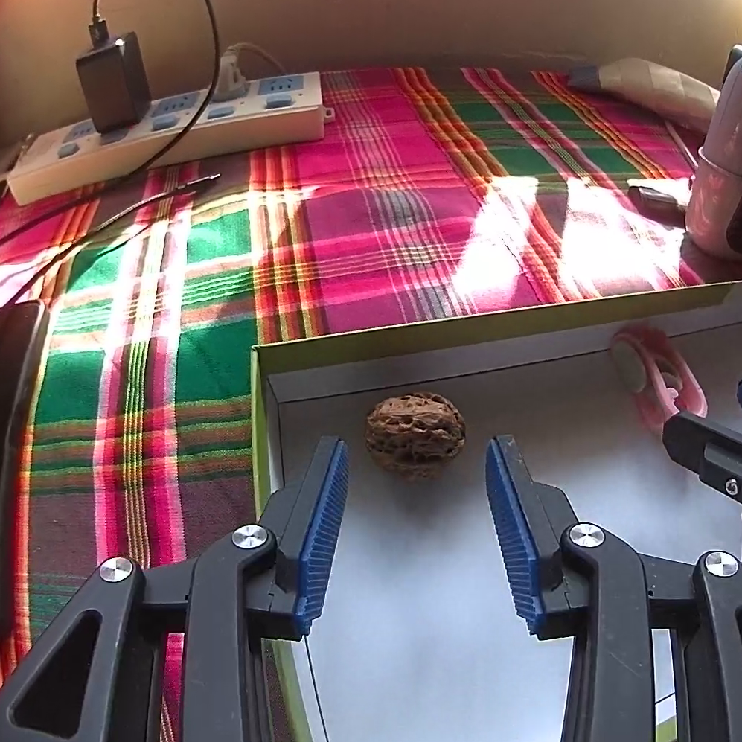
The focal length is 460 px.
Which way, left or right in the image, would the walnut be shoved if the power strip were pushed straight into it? right
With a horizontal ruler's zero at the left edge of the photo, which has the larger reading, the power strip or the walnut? the walnut
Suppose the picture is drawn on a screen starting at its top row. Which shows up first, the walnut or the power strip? the power strip
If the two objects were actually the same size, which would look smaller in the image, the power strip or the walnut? the power strip
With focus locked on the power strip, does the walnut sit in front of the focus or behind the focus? in front of the focus
